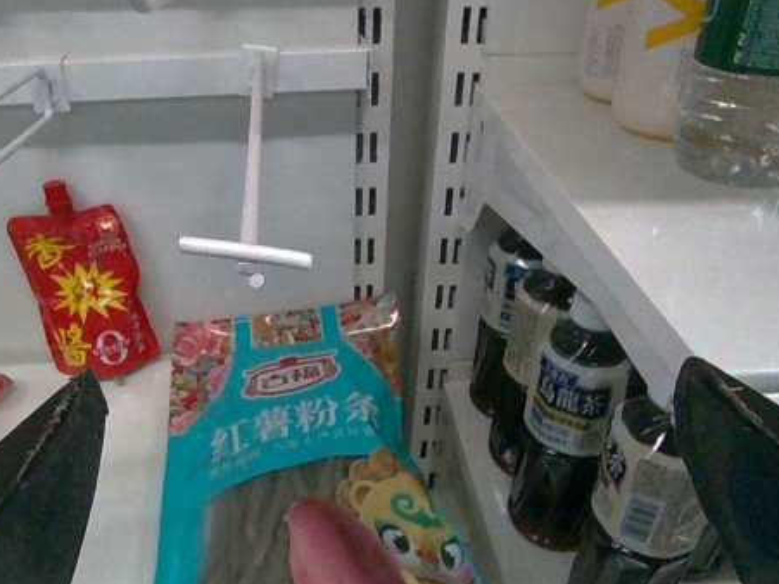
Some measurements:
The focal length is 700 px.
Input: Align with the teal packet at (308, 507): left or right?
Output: left
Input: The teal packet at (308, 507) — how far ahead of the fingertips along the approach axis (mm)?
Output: around 215 millimetres
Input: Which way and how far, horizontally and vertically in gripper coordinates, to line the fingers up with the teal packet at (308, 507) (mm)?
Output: left by 16 millimetres / down by 287 millimetres
